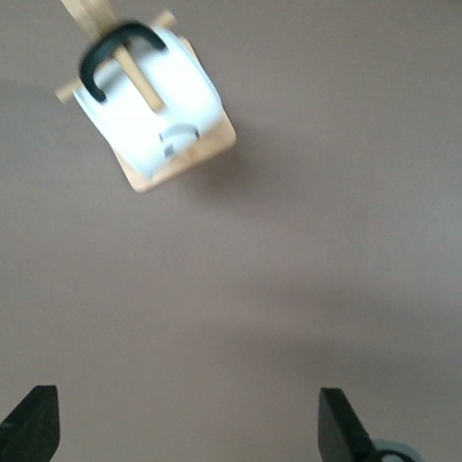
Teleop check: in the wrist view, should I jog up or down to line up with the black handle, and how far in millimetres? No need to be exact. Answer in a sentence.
In the eye-in-hand camera, the up/down gap between the gripper's aim and the black handle is 182 mm up.
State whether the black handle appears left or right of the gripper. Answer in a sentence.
With respect to the fingers, the black handle is located on the left.
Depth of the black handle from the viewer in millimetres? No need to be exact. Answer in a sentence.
The distance from the camera to the black handle is 291 mm.
